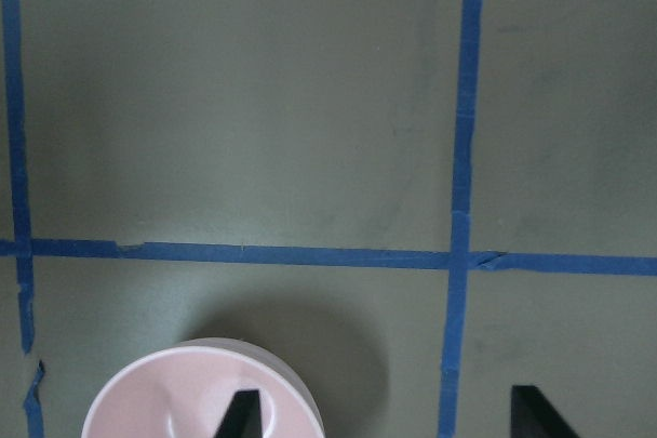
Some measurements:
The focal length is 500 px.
### I'm aiming for the small deep pink bowl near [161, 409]: left or right from here?
(A) right (B) left
(B)

### Up-down offset from the TCP line to the small deep pink bowl, per the wrist camera?
(A) up 5.7 centimeters (B) down 5.7 centimeters
(B)

### How much does the wrist need to advance for the fingertips to be even with the small deep pink bowl?
(A) 22.7 centimeters (B) 5.7 centimeters (C) 45.3 centimeters (D) 11.4 centimeters
(D)

